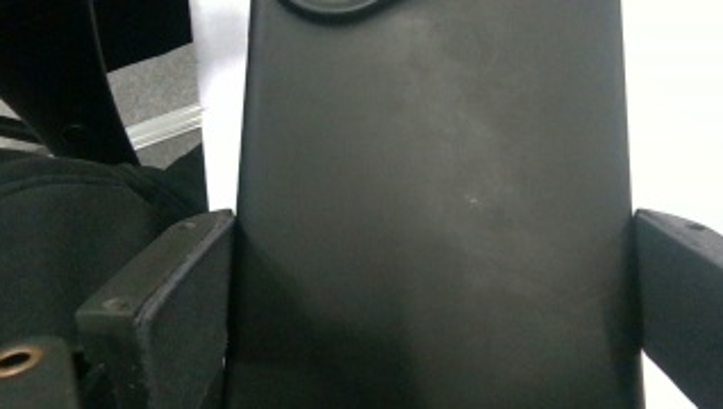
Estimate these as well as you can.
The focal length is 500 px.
Operator: Compute the depth of pixel (653, 17) in camera coordinates.
Robot: approximately 27.9 cm
Operator: Depth to pixel (310, 378), please.
Robot: approximately 8.0 cm
Operator: Please report the distance between the lens and pixel (360, 192).
Robot: approximately 8.3 cm
